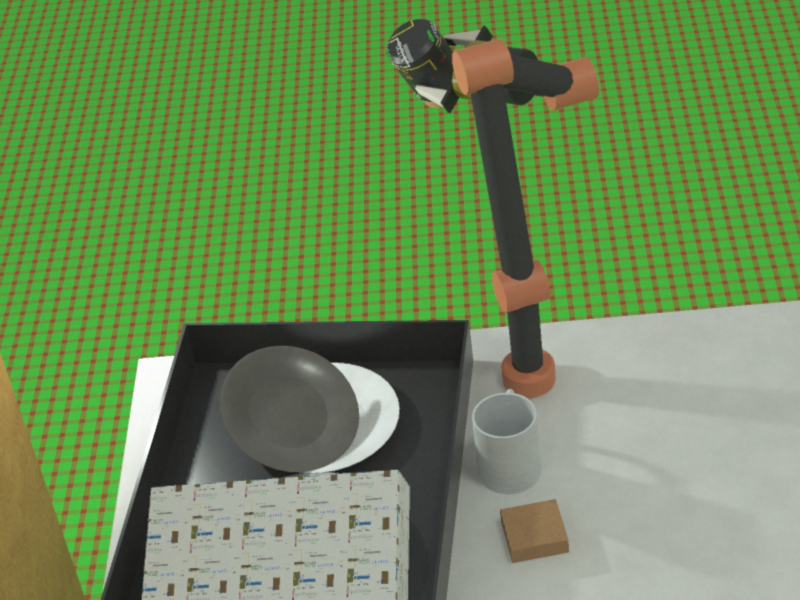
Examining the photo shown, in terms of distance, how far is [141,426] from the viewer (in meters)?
2.423

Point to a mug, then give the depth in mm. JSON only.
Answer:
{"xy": [507, 443], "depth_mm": 2192}

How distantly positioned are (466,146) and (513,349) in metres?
1.781

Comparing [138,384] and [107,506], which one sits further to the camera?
[107,506]

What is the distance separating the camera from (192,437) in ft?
7.845

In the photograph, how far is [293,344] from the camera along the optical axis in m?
2.462

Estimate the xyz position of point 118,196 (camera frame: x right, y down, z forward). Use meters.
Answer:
(-0.651, -0.239, 4.084)

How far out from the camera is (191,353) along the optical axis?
8.152 feet

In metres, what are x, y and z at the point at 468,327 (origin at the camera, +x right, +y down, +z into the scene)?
(0.093, 0.037, 2.396)

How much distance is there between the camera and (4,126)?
14.315 feet

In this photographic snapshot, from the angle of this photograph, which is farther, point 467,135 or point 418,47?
point 467,135

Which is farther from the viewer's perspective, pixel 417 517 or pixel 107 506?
pixel 107 506

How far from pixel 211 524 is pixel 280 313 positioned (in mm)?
1648

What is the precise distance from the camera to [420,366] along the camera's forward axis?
96.41 inches

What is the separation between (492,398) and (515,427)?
61mm

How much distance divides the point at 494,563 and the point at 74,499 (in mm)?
1394

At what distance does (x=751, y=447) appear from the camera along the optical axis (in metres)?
2.266

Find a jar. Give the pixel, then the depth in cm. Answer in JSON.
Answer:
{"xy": [421, 56], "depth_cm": 235.9}

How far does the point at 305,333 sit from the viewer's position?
2.446 meters
